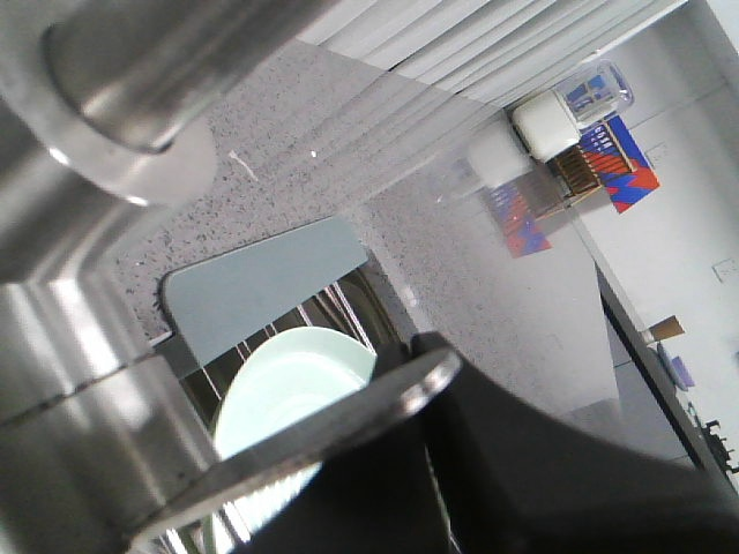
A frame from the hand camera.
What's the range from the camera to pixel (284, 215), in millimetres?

301 millimetres

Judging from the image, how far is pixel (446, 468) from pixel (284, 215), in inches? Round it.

9 inches

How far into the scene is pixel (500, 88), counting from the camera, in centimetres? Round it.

112 centimetres

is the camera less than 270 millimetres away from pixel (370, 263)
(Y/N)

N

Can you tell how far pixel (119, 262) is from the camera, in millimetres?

200 millimetres

